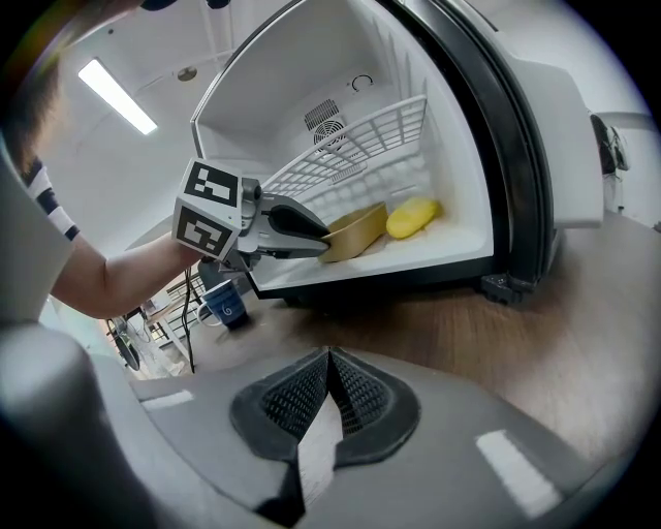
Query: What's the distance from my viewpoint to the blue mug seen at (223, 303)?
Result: 29.3 centimeters.
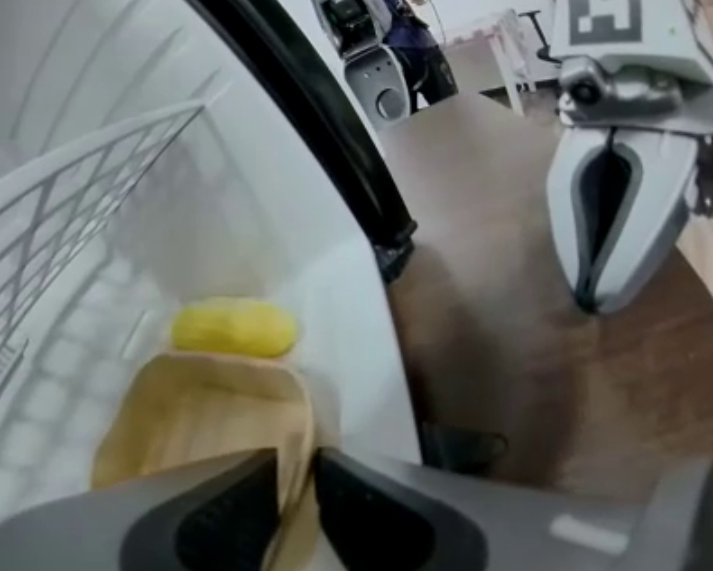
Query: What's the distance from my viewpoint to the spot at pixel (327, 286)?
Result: 23.2 centimeters.
